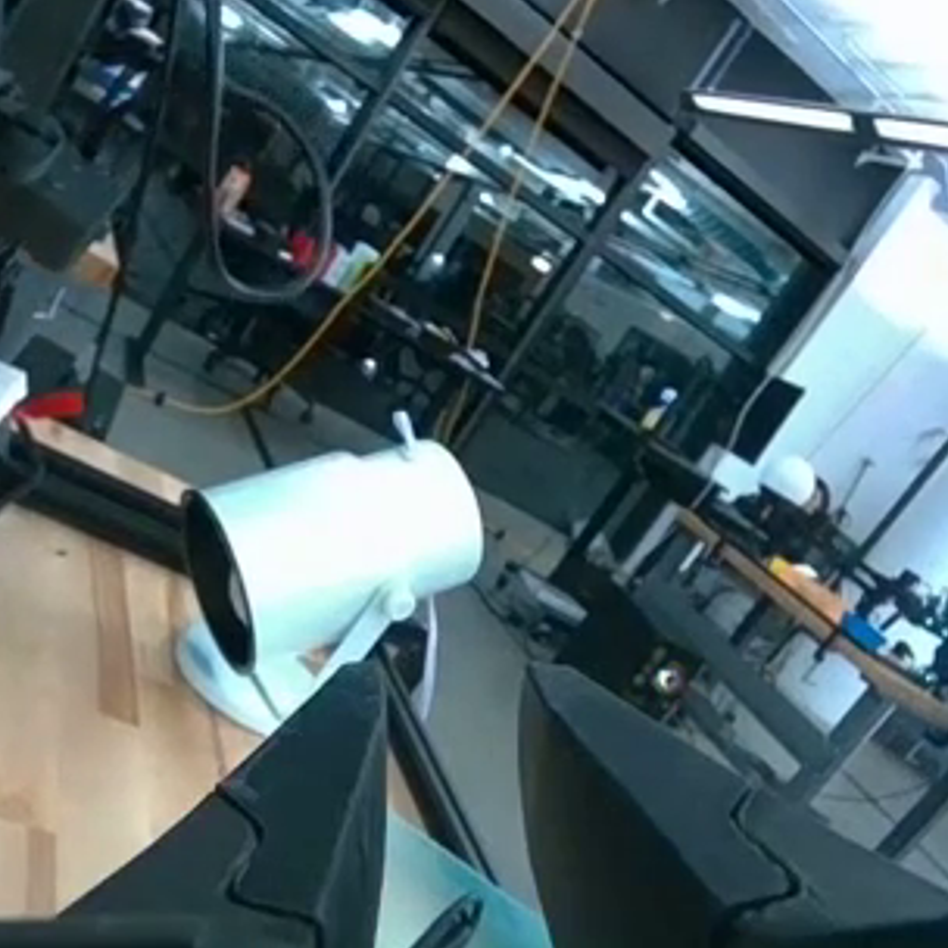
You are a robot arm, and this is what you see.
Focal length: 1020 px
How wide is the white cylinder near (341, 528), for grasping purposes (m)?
0.092 m, roughly.
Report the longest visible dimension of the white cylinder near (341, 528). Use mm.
Probably 170 mm.
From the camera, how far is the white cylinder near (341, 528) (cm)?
Approximately 54.9 cm.
